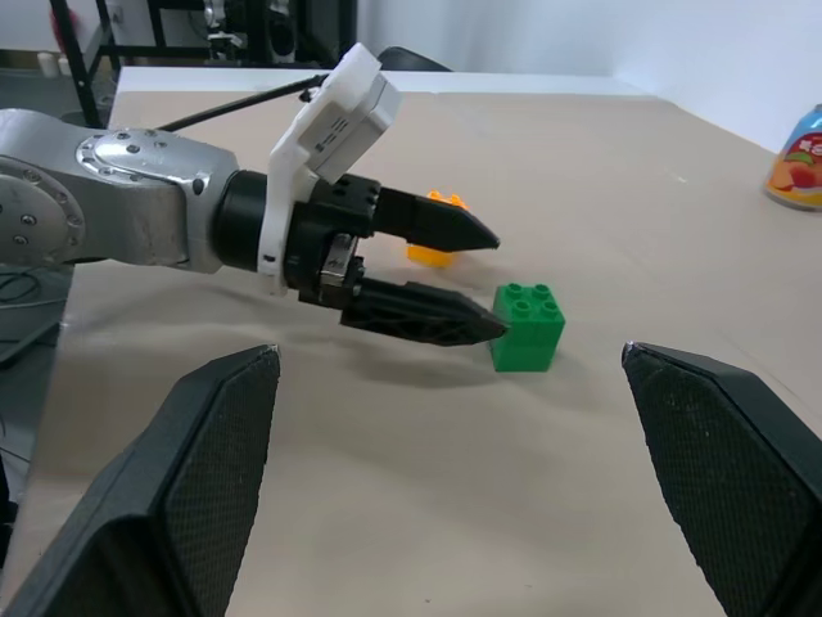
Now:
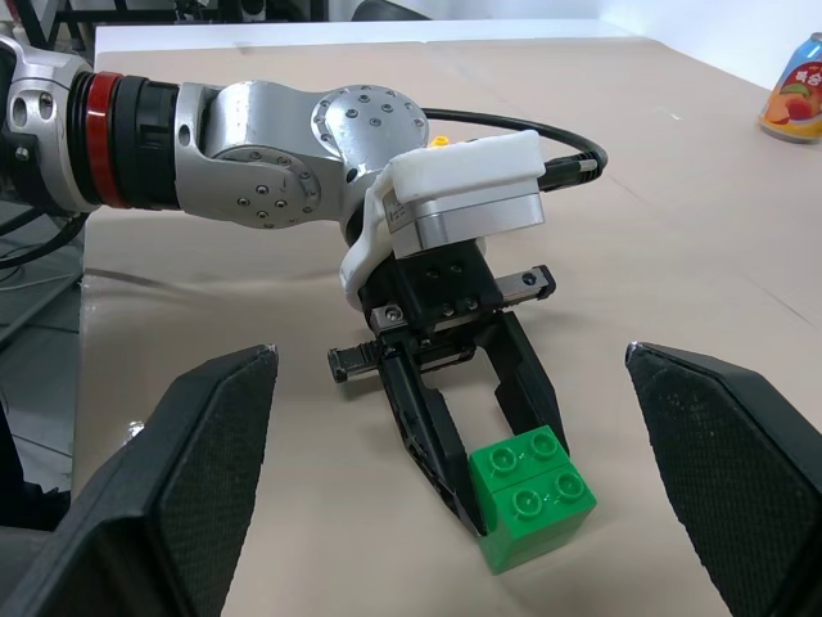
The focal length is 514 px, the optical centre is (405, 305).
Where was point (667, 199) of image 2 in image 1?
[663, 262]
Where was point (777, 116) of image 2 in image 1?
[782, 183]
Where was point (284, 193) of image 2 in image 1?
moved
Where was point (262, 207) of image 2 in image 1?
moved
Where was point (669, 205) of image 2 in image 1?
[665, 267]
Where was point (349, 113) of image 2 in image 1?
moved
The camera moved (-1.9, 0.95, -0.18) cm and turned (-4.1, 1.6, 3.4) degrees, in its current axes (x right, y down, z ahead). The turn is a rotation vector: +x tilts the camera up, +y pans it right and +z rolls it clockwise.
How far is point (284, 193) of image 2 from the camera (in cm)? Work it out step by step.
In image 1: it moved, so can't triangulate
Depth by eye ≈ 22.1 cm
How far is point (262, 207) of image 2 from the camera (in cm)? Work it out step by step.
In image 1: it moved, so can't triangulate
Depth by eye ≈ 22.6 cm
